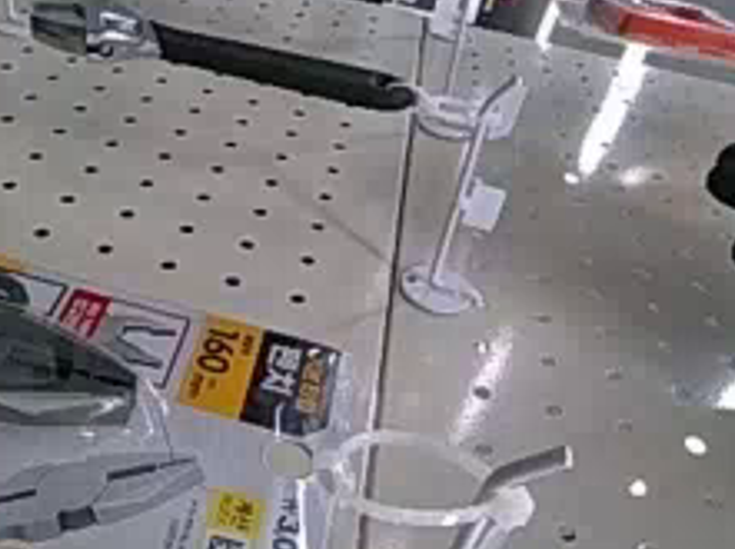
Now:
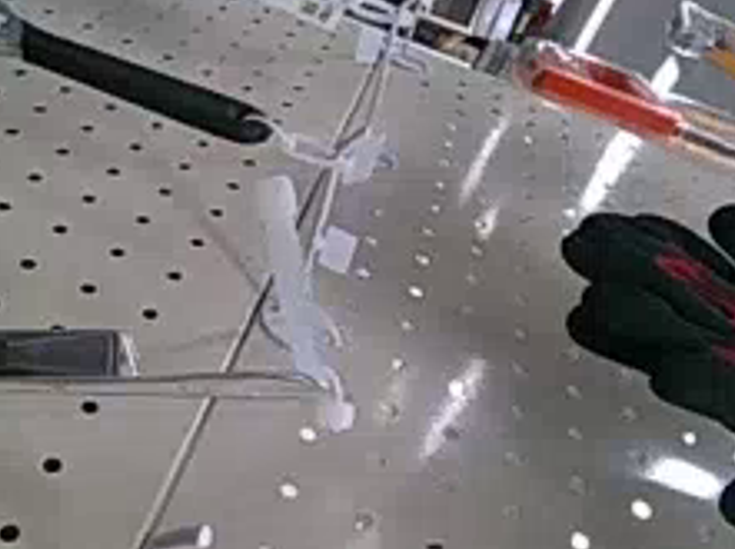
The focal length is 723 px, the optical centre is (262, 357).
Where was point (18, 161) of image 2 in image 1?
[126, 170]
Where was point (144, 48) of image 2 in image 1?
hidden
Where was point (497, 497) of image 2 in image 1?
[676, 431]
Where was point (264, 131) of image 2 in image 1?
[410, 96]
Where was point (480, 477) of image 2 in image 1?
[654, 414]
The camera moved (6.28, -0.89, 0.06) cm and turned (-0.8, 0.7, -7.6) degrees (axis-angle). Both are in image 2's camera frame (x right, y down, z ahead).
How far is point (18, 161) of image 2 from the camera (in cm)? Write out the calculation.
Same point in image 1: (126, 170)
Lens distortion: small
Corrected for the turn = (126, 170) rotated by (0.8, -0.7, 7.6) degrees = (143, 142)
Shift in x = 143 - 18 = 125 px
Pixels from centre = 143 - 262 = -119 px
Depth = (focal length · move right - pixels from centre · move ahead) / shift = (723 · 6.28 - (-119) · 0.06) / 125 = (4540.44 - (-7.14)) / 125 = 4547.58 / 125 = 36.4 cm
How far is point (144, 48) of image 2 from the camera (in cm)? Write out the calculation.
Same point in image 1: hidden, so can't triangulate
Estimated depth ≈ 47.9 cm
